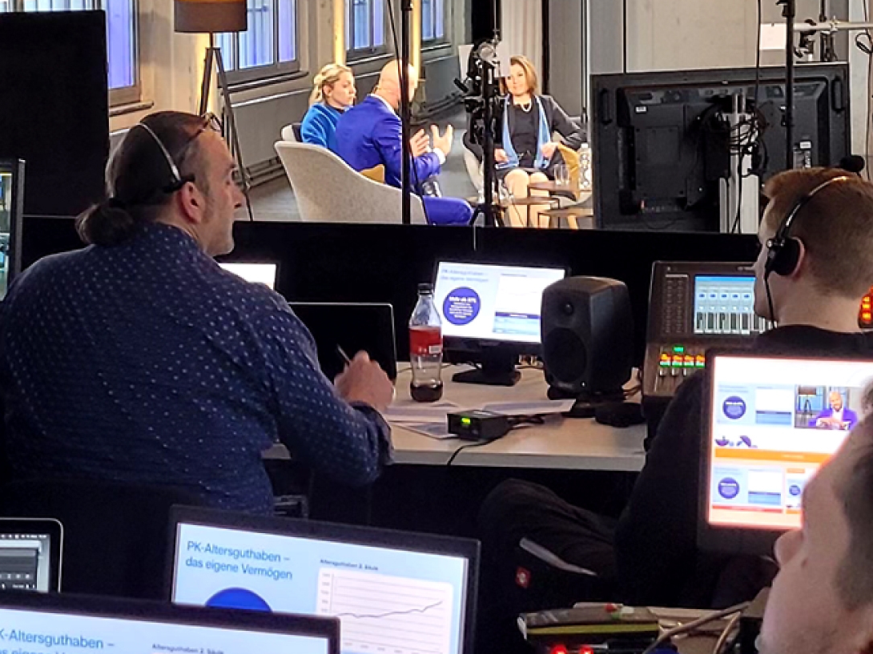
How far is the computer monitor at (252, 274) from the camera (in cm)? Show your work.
Endpoints: (220, 263), (276, 282)
Real size: about 15.3 cm
Size in the image = sqrt((276 - 220)^2 + (282 - 263)^2) = 59 px
Focal length: about 1900 px
Distance from the camera = focal length * real size / size in the image = 1900 * 15.3 / 59 = 492.7 cm
